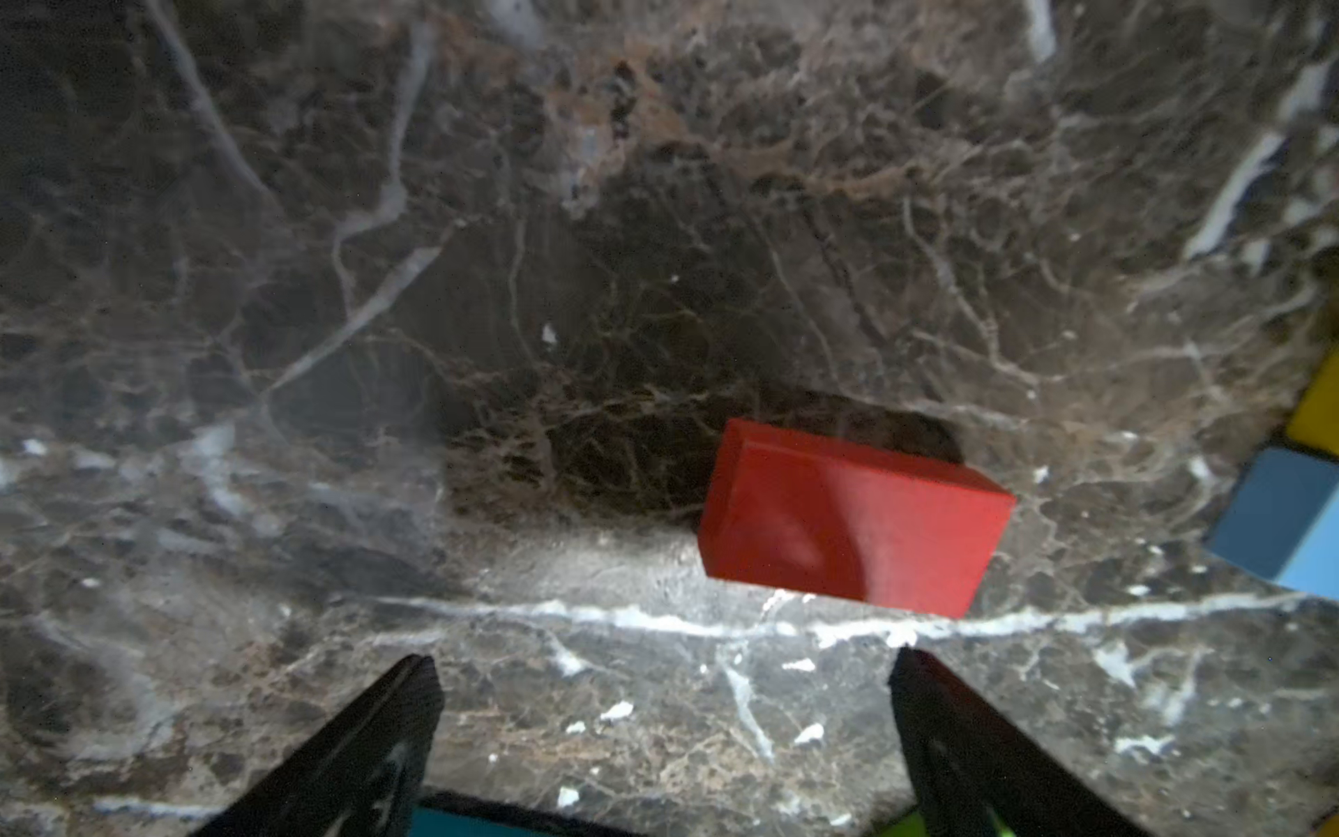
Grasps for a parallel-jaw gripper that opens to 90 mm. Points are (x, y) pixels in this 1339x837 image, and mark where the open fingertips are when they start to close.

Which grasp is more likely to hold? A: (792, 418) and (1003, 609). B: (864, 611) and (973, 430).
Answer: B

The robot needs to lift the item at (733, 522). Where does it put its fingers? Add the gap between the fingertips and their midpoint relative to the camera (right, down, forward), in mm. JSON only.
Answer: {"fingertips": [[802, 610], [877, 393]], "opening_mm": 52, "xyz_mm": [40, 22, 106]}

